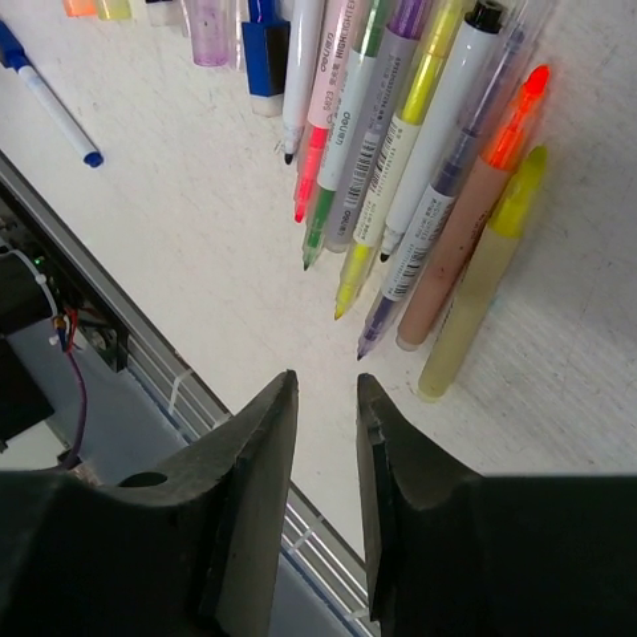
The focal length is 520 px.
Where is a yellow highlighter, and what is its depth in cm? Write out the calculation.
Position in the image: (504, 226)
Edge pixels: (469, 266), (499, 280)
Size in pixels = √((499 − 469)² + (280 − 266)²) = 33 px
Actual size ≈ 1.0 cm
Distance = focal length × actual size ÷ size in pixels = 520 × 1.0 ÷ 33 = 15.8 cm
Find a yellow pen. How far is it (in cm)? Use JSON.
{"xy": [455, 27], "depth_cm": 13.4}
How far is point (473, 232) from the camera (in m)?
0.156
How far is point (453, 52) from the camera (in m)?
0.134
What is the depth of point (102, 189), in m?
0.323
